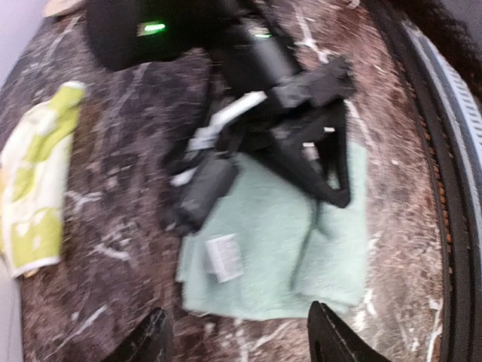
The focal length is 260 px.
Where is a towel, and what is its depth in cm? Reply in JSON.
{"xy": [35, 152], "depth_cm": 23.1}
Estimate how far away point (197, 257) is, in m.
0.195
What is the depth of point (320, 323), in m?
0.074
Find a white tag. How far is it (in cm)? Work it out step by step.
Position in the image: (223, 249)
Endpoints: (219, 237), (231, 279)
Size in the image = sqrt((231 - 219)^2 + (279 - 237)^2) = 44 px
Physical size: about 3.3 cm
Depth = focal length * physical size / size in the image = 260 * 3.3 / 44 = 19.5 cm
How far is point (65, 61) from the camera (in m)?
0.344
